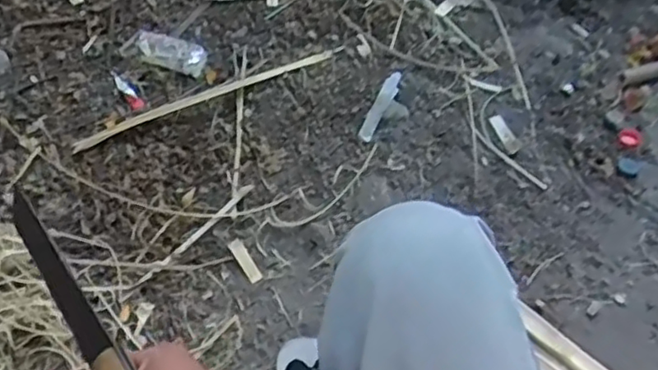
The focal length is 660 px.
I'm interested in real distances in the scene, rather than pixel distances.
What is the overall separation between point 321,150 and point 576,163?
407 mm

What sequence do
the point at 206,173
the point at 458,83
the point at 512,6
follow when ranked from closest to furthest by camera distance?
1. the point at 206,173
2. the point at 458,83
3. the point at 512,6

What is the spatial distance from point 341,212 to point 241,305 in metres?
0.211

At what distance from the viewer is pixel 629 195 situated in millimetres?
1006

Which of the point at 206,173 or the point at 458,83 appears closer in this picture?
the point at 206,173

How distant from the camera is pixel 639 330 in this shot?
0.886 meters

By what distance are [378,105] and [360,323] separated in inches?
29.07

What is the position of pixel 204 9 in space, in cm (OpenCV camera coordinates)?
(-21.7, -30.6, 115.3)

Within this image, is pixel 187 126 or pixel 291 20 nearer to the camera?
pixel 187 126

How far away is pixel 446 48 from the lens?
1.201m

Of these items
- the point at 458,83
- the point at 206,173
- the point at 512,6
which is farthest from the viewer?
the point at 512,6

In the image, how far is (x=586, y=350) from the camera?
84.2cm

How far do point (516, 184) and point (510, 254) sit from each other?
4.87 inches

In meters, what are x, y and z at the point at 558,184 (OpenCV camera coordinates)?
(0.356, -0.001, 1.024)

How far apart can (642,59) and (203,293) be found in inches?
37.21

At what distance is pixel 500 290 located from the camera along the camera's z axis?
412 millimetres

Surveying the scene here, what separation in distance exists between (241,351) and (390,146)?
40.2cm

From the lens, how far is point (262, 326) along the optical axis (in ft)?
2.940

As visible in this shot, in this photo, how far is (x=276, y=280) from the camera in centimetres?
93.3

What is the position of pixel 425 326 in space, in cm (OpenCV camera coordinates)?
(5.8, 8.5, 39.4)

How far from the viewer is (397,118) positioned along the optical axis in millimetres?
1095

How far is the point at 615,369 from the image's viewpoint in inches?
32.47
